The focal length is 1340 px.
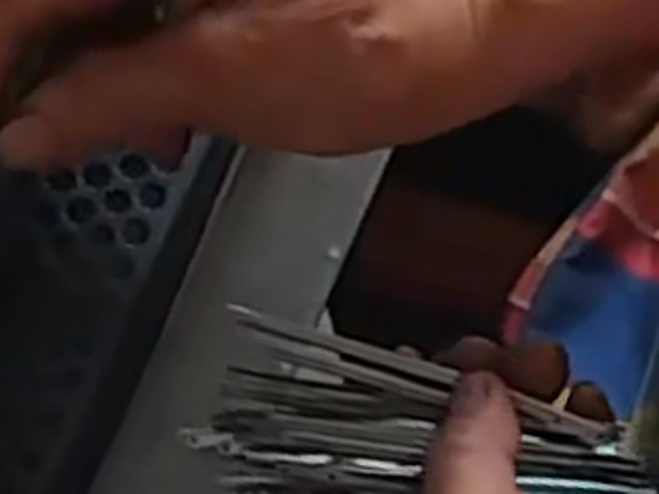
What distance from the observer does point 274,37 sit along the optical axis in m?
0.285

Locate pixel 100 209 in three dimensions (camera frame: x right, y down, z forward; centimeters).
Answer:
(-6.6, -1.1, 38.1)

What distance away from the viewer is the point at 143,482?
17.37 inches

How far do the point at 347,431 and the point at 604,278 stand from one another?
0.166 m

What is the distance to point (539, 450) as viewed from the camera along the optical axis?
34.8 cm

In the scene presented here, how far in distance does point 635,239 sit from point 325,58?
22.6 cm

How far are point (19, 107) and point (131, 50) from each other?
0.092 ft

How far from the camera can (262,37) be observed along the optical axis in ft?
0.933

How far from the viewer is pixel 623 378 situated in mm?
467

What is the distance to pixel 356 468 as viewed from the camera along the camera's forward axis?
0.340m

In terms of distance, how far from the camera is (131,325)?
37.5 cm

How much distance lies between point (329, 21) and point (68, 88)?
2.31 inches

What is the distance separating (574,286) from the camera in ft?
1.570

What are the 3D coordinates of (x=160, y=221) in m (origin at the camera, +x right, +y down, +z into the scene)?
(-0.049, -0.007, 0.382)

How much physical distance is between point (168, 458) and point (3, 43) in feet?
0.645

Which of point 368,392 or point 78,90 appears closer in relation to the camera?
point 78,90

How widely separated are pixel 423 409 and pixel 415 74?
95mm

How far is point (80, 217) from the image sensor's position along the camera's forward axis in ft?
1.246

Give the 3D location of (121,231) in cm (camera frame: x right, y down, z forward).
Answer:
(-6.0, -0.4, 38.0)
